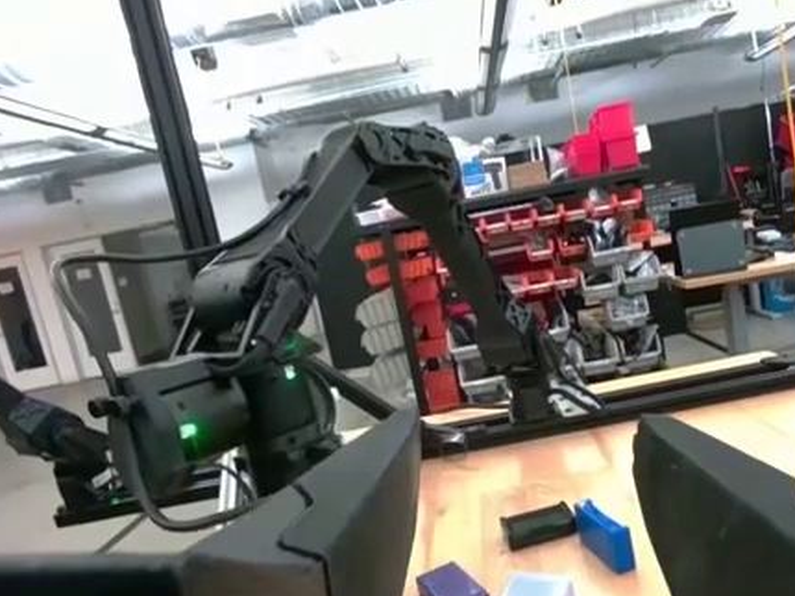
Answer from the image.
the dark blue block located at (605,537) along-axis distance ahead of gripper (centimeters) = 28
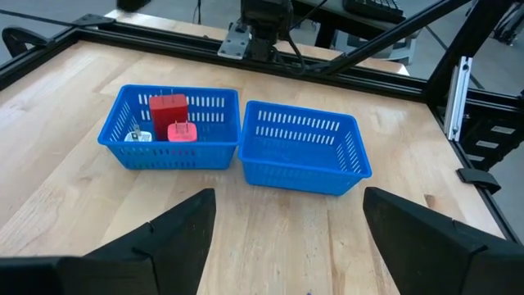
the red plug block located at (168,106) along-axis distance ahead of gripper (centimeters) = 23
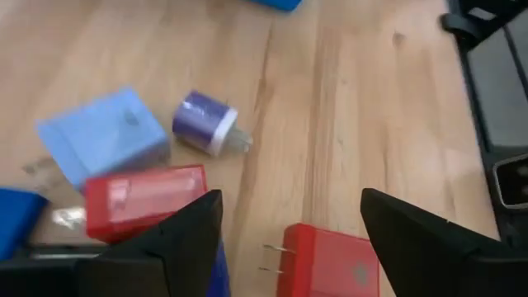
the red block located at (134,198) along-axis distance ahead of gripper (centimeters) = 1
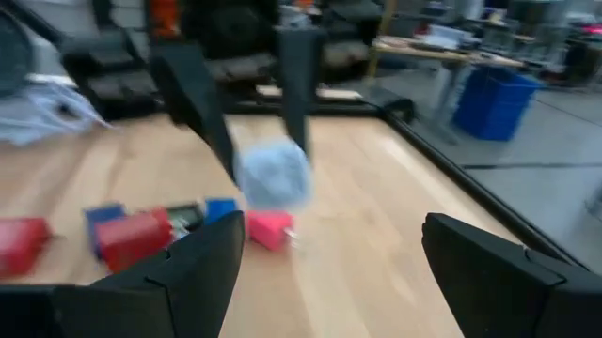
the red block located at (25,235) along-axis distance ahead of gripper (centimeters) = 12
